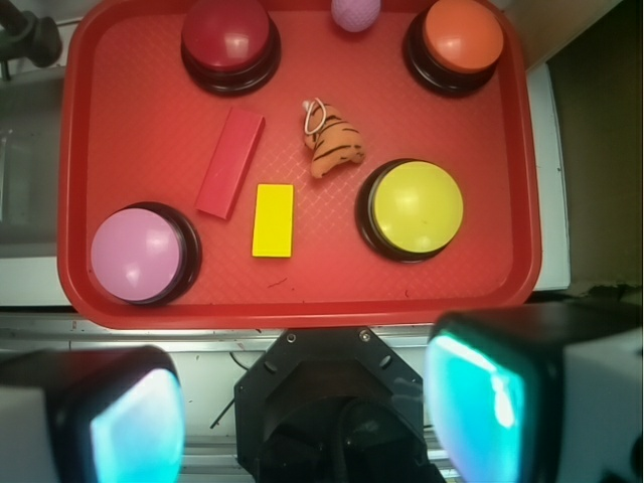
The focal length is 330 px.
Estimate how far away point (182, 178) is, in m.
0.278
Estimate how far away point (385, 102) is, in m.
0.288
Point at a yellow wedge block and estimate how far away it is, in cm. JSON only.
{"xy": [273, 220], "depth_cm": 26.1}
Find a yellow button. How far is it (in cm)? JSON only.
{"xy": [413, 206], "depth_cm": 24.6}
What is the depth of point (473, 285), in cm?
28.4
